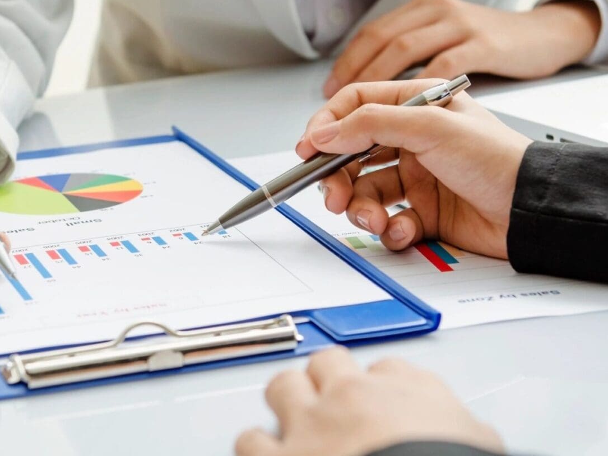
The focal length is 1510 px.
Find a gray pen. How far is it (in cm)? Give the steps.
Pixel: (321, 167)
Edges: (201, 234), (468, 79)
Span in pixels = sqrt((468 - 201)^2 + (234 - 79)^2) = 309 px
Physical span ≈ 13.7 cm
Depth = focal length * physical span / span in pixels = 1510 * 13.7 / 309 = 66.9 cm
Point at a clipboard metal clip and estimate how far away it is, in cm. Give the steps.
Pixel: (153, 353)
Edges: (2, 372), (298, 331)
Span in pixels = sqrt((298 - 2)^2 + (372 - 331)^2) = 299 px
Physical span ≈ 11.1 cm
Depth = focal length * physical span / span in pixels = 1510 * 11.1 / 299 = 56.1 cm
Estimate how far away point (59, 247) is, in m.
0.66
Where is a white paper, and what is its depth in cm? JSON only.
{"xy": [94, 279], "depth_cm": 62.1}
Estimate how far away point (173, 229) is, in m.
0.68
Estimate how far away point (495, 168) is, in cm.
64.3
